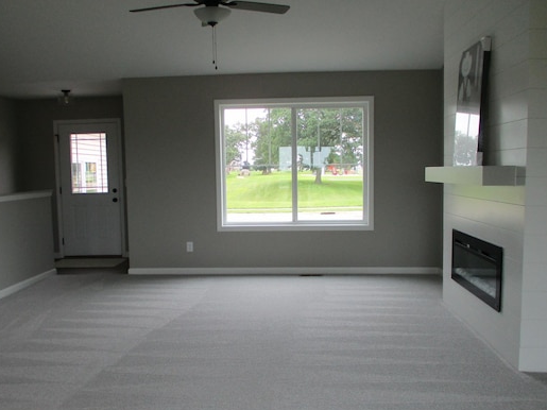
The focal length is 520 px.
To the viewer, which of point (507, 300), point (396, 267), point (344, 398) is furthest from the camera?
point (396, 267)

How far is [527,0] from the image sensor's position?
320cm

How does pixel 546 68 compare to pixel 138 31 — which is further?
pixel 138 31

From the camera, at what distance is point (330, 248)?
6.52 metres

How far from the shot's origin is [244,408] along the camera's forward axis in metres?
2.81

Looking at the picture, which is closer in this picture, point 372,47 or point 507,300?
point 507,300

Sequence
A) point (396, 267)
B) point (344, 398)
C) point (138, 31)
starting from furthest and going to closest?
point (396, 267), point (138, 31), point (344, 398)

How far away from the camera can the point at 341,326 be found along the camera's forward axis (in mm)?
4288

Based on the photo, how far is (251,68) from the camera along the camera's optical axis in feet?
20.4

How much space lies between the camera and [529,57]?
3.19 meters

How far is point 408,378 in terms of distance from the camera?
126 inches

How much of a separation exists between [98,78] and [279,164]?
8.07ft

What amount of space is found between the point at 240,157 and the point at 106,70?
189cm

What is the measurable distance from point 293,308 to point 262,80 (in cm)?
297

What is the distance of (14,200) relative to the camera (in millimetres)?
5736

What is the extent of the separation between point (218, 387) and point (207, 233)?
3.58m

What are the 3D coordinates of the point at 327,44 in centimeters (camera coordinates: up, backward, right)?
(168, -554, 56)

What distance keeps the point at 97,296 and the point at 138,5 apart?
2900 millimetres

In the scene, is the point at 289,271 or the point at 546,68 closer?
the point at 546,68

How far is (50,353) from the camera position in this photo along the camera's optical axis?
3.69 m

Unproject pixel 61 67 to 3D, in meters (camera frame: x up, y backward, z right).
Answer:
(1.58, -5.99, -2.44)

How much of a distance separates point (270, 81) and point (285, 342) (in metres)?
3.59

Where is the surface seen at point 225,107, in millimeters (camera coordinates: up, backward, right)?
(1212, -6548, -598)
